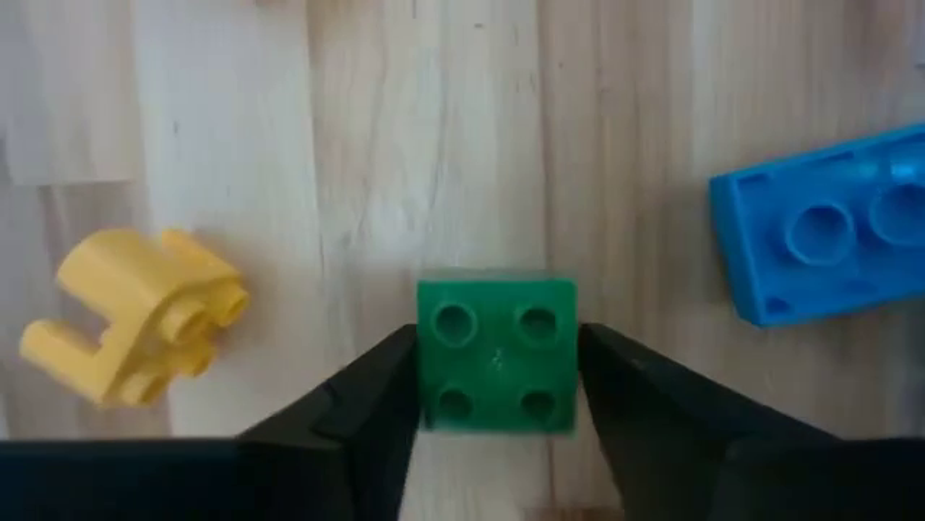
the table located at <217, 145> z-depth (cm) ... 11
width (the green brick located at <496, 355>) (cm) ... 3
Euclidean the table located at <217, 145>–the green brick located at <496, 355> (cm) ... 8
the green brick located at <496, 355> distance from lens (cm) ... 9
